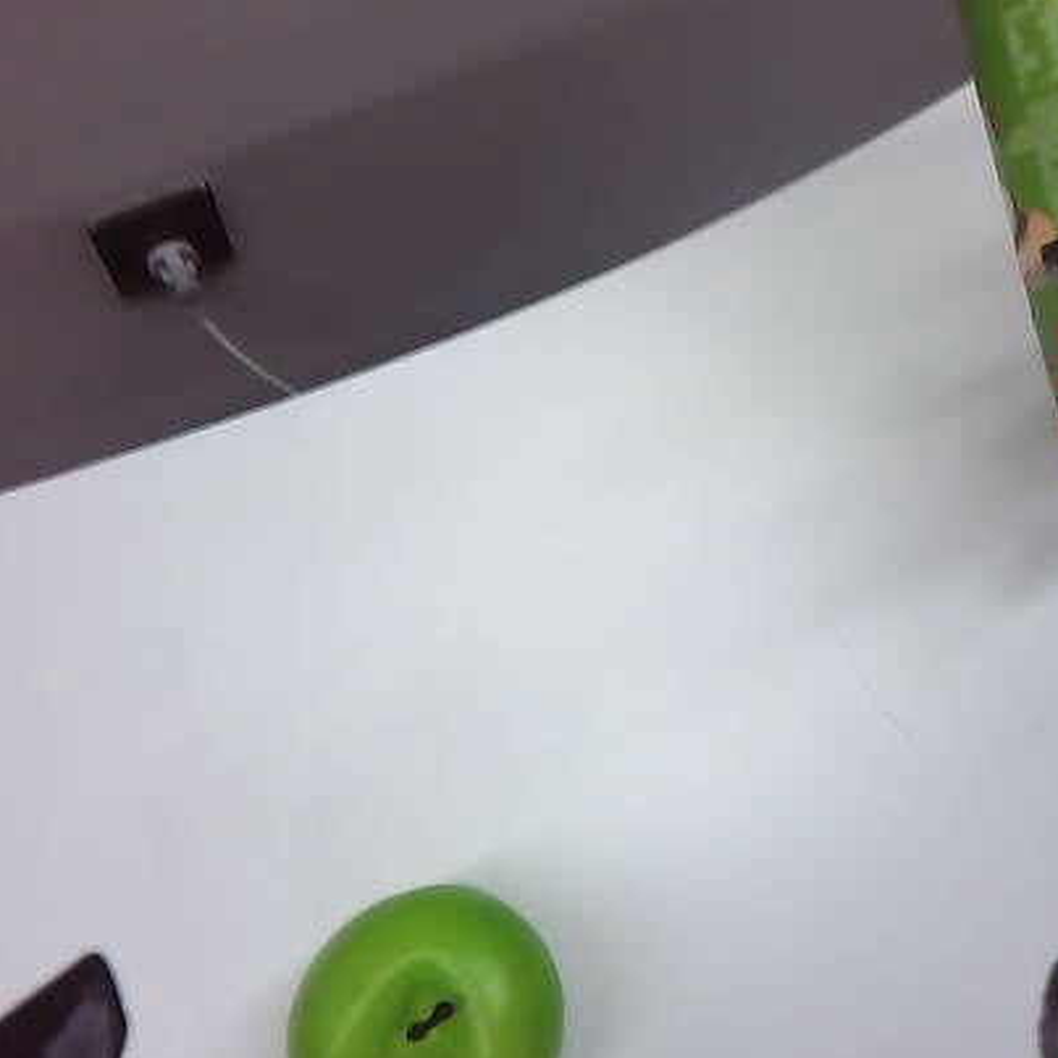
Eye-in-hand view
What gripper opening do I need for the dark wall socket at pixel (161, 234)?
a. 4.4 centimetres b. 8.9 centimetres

b.

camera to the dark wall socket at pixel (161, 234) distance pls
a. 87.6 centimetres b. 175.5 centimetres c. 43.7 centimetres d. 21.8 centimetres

a.

